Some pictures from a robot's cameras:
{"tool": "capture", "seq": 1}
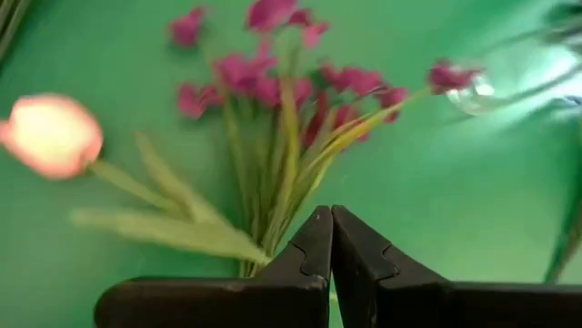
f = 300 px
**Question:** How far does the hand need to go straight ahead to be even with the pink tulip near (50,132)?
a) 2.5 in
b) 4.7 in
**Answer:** a

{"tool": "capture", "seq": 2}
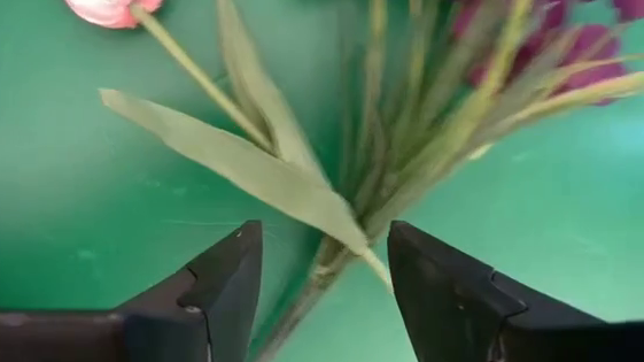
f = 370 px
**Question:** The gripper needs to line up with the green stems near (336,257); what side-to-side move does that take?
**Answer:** 0.5 in right

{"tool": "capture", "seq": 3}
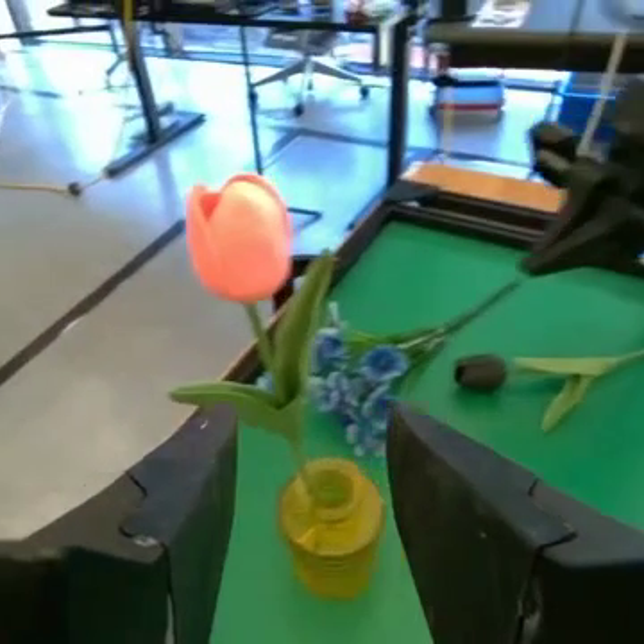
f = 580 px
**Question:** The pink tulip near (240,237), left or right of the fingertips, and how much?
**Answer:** 0.7 in left

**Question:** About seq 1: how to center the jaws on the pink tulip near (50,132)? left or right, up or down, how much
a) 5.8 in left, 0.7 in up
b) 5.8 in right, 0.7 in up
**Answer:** a

